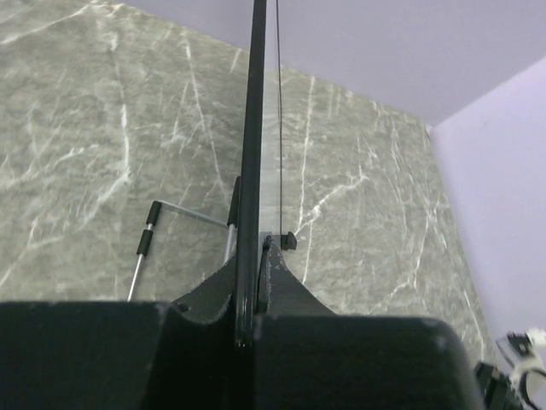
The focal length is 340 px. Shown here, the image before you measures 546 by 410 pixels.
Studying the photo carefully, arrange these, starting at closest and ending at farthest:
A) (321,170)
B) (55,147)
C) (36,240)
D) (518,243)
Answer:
(36,240) → (55,147) → (321,170) → (518,243)

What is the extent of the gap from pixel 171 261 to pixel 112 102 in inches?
7.85

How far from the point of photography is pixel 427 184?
68.4 centimetres

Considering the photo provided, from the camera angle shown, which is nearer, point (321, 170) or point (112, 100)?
point (112, 100)

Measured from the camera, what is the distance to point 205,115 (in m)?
0.452

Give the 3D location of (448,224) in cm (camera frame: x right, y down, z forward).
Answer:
(35.6, 3.4, 67.0)

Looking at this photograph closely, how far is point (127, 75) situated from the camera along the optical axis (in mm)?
412

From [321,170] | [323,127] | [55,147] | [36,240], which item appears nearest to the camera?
[36,240]

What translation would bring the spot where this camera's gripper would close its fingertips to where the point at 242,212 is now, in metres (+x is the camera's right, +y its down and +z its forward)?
(-0.003, -0.016, -0.052)

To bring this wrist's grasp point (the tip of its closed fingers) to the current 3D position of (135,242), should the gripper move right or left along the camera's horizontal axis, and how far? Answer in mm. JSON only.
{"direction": "left", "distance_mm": 136}

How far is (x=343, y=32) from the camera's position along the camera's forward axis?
53.6cm

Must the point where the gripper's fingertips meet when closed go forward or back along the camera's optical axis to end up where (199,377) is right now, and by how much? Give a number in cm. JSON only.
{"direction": "back", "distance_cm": 10.0}

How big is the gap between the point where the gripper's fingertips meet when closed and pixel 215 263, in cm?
24.5

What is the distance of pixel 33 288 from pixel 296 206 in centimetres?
31.6

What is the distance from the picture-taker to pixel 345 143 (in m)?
0.590

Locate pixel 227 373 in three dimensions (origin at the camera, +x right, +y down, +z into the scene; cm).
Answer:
(-0.8, 3.0, 6.0)

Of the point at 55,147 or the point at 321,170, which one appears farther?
the point at 321,170

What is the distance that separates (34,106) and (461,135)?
792mm

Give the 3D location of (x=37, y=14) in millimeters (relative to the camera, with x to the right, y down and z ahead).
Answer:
(-270, -221, 380)

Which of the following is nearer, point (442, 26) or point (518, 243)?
point (442, 26)

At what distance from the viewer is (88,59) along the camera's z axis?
39.2 cm

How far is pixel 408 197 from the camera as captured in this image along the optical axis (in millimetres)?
630

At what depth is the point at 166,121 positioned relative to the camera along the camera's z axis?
41.7cm

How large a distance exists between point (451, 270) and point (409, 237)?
0.380 ft

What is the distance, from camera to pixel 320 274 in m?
0.455

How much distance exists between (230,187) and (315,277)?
0.164m

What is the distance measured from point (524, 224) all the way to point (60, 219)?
29.35 inches
